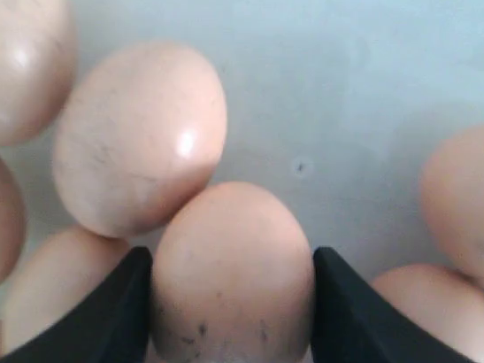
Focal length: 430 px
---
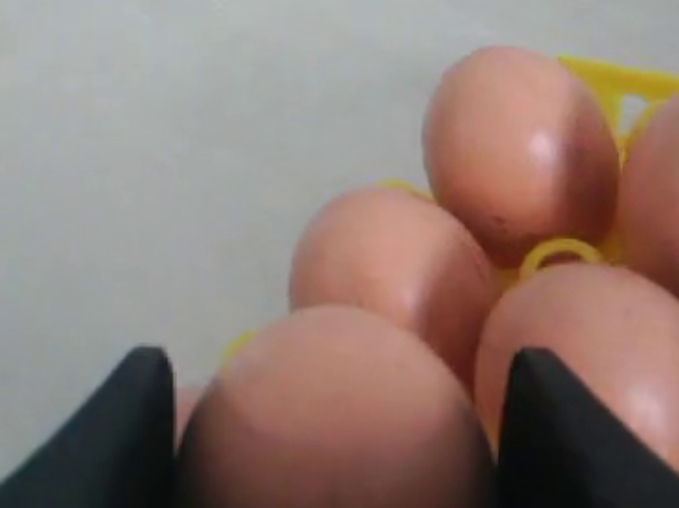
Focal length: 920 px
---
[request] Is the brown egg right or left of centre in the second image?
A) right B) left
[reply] A)
